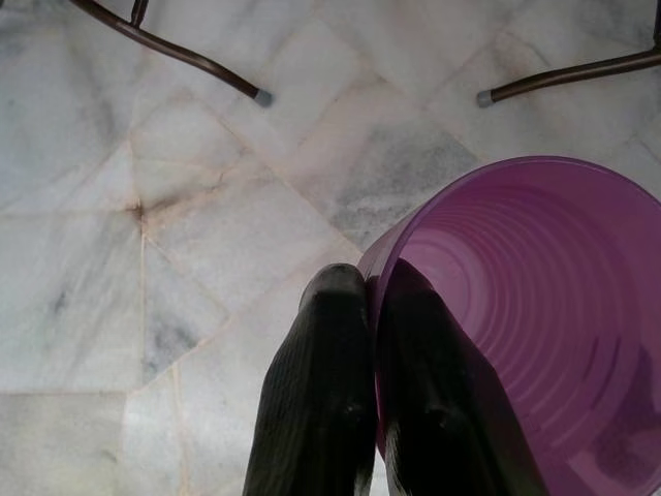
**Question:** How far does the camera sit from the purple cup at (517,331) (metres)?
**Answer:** About 0.141 m

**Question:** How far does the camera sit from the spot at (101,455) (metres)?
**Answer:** About 0.713 m

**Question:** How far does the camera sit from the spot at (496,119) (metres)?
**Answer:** About 0.726 m

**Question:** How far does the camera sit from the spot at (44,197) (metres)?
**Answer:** About 0.814 m

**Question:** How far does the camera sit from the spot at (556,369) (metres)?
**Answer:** About 0.123 m

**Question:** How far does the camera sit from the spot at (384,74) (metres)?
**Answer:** About 0.761 m

